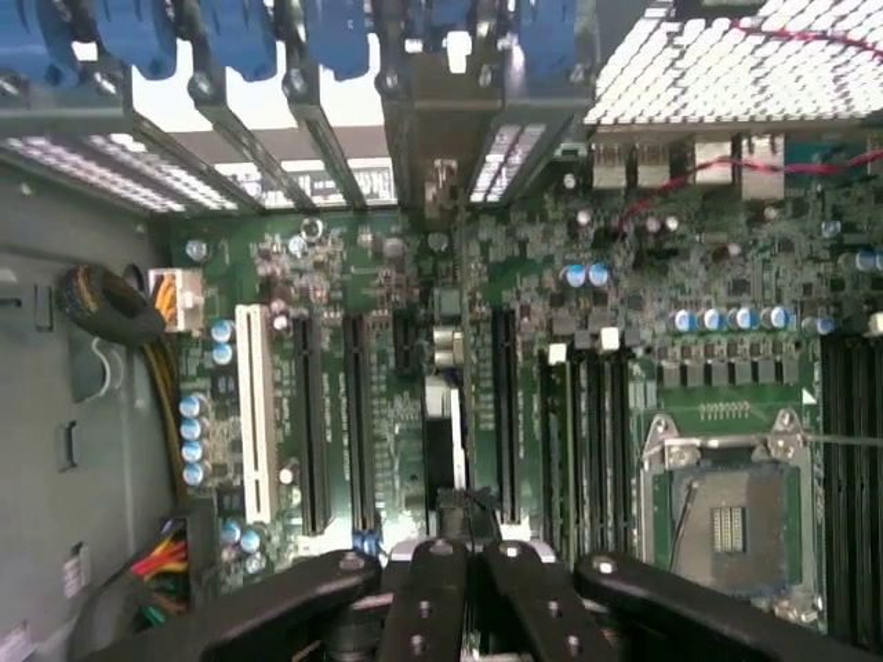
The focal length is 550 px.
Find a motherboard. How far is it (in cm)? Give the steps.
Position in the image: (593, 352)
Endpoints: (181, 348), (822, 383)
Size in pixels = √((822 − 181)² + (383 − 348)²) = 642 px
Physical size ≈ 27.4 cm
Depth = focal length × physical size / size in pixels = 550 × 27.4 / 642 = 23.5 cm
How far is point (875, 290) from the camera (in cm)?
23.5
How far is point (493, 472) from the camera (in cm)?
22.9
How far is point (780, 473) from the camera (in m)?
0.233
